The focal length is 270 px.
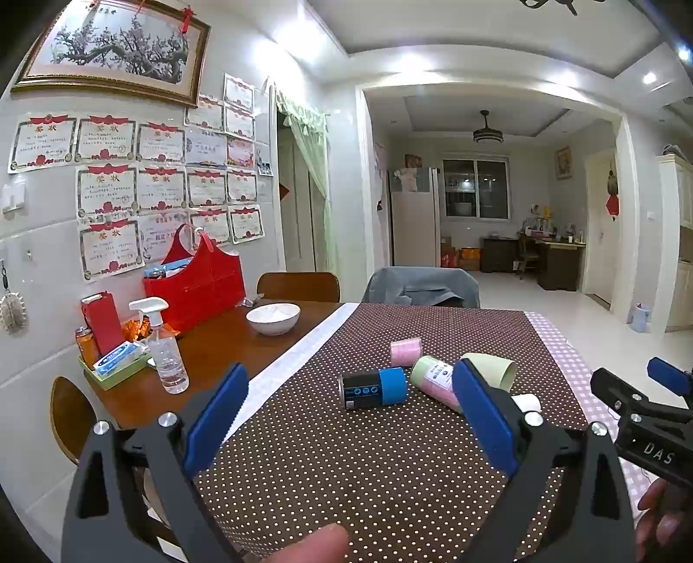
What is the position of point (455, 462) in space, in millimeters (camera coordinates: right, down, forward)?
(152, 244, 300)

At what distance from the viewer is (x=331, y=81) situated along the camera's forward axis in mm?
2149

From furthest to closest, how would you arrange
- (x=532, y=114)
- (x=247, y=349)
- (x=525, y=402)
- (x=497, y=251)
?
(x=497, y=251) > (x=532, y=114) > (x=247, y=349) > (x=525, y=402)

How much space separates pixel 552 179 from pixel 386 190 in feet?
10.869

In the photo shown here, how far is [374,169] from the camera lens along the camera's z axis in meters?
2.683

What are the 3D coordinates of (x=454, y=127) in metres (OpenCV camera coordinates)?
(1.834, -2.837, 3.747)

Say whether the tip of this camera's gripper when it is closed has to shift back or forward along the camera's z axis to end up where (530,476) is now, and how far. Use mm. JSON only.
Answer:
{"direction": "back", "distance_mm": 89}

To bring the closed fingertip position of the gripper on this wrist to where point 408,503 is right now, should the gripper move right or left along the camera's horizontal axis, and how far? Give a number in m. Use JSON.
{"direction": "right", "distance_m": 0.074}

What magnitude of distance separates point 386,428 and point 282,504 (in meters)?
0.206

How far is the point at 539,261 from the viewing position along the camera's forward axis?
11.229ft

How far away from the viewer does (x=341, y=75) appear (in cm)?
204.2

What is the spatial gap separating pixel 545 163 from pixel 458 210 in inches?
83.38

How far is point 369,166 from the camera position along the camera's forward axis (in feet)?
8.092

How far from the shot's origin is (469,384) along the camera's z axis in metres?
0.086

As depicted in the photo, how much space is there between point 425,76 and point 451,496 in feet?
9.585

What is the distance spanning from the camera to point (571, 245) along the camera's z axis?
2.824 m

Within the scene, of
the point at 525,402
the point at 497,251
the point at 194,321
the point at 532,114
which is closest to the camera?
the point at 525,402

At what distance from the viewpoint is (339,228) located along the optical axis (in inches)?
100.67

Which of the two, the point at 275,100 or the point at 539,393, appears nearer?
the point at 539,393

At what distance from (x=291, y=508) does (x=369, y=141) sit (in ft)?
9.196

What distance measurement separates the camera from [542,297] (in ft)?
9.427

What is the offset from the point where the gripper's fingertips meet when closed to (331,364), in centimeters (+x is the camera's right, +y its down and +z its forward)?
(-3.8, 13.5, 46.6)

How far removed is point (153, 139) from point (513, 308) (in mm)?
3393

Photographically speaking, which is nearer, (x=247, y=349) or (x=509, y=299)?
(x=247, y=349)

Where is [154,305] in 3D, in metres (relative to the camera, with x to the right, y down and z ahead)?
(-0.401, 0.032, 0.444)

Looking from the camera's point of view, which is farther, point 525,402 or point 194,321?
point 194,321

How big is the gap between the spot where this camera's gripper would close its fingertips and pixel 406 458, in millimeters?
290
